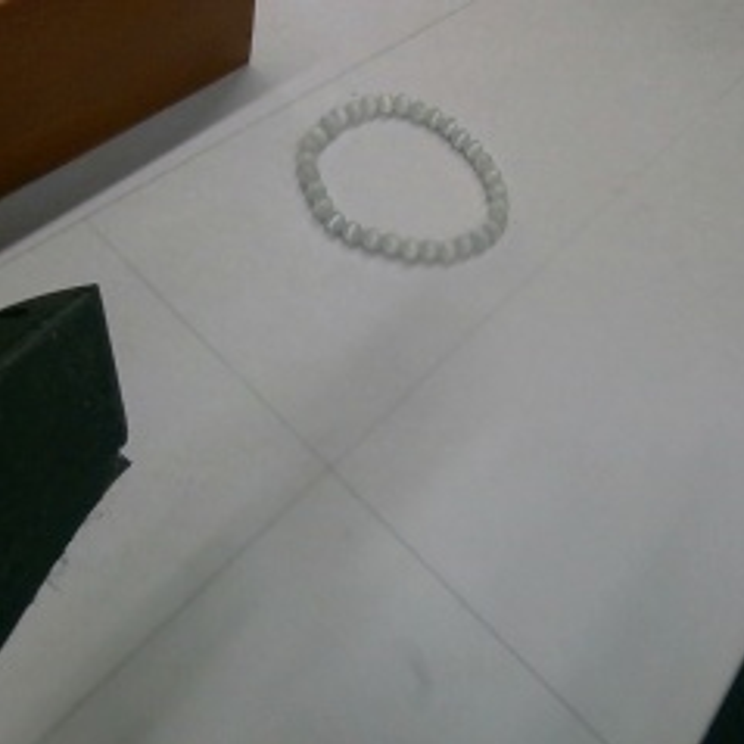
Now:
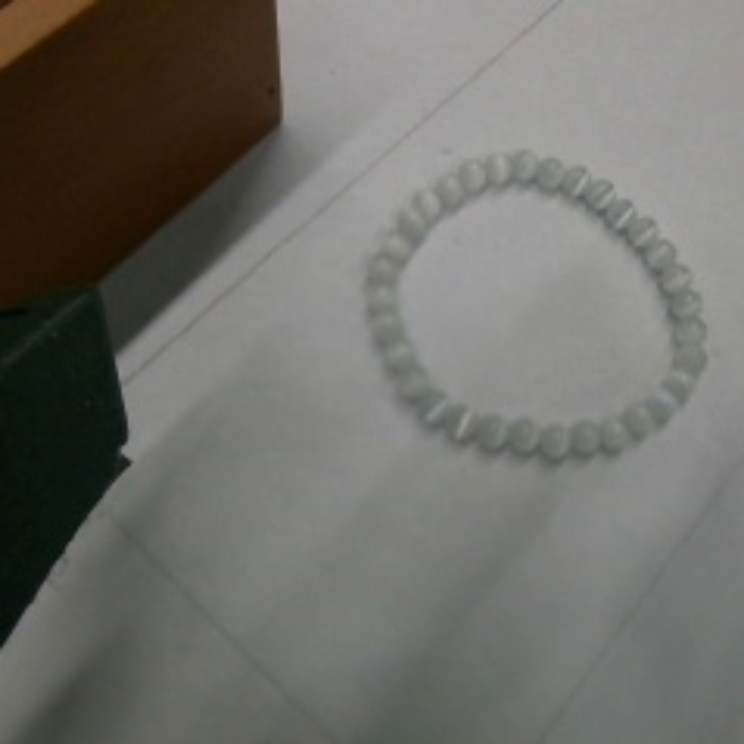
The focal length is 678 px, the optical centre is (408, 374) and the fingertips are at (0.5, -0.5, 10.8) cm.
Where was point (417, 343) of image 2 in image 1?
[326, 184]
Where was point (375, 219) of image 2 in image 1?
[305, 121]
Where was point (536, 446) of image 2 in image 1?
[397, 250]
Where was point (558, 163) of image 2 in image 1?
[423, 104]
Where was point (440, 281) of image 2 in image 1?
[344, 161]
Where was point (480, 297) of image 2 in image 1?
[369, 170]
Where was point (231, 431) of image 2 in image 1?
[202, 221]
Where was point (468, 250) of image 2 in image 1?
[363, 147]
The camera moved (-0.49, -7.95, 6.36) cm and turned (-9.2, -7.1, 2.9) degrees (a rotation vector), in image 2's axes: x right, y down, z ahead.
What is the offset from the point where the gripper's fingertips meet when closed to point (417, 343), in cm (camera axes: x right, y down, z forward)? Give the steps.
In image 1: (326, 184)
Lens distortion: small
With the camera's turn undone = (326, 184) rotated by (9.2, 7.1, -2.9) degrees = (395, 65)
Shift in y = 65 − 343 = -278 px
Pixels from centre = 65 − 374 = -309 px
Depth = (focal length × move down − pixels from centre × move ahead) ÷ shift = (678 × (-7.95) − (-309) × 6.36) ÷ (-278) = (-5390.1 − (-1965.24)) ÷ (-278) = -3424.86 ÷ (-278) = 12.3 cm
Right of the camera = (x − centre x) × depth ÷ focal length = (417 − 408) × 12.3 ÷ 678 = 0.2 cm
Down from the camera = (y − centre y) × depth ÷ focal length = (343 − 374) × 12.3 ÷ 678 = -0.6 cm
Offset = (right, down, depth) − fingertips = (0.2, -0.6, 12.3) − (0.5, -0.5, 10.8) = (-0.3, -0.1, 1.5) cm
Between the fingers? maybe
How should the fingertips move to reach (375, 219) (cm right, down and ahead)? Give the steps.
In image 1: (305, 121)
Lens distortion: small
With the camera's turn undone = (305, 121) rotated by (9.2, 7.1, -2.9) degrees = (369, -4)
Shift in y = -4 − 219 = -223 px
Pixels from centre = -4 − 374 = -378 px
Depth = (focal length × move down − pixels from centre × move ahead) ÷ shift = (678 × (-7.95) − (-378) × 6.36) ÷ (-223) = (-5390.1 − (-2404.08)) ÷ (-223) = -2986.02 ÷ (-223) = 13.4 cm
Right of the camera = (x − centre x) × depth ÷ focal length = (375 − 408) × 13.4 ÷ 678 = -0.7 cm
Down from the camera = (y − centre y) × depth ÷ focal length = (219 − 374) × 13.4 ÷ 678 = -3.1 cm
Offset = (right, down, depth) − fingertips = (-0.7, -3.1, 13.4) − (0.5, -0.5, 10.8) = (-1.2, -2.6, 2.6) cm
Between the fingers? no
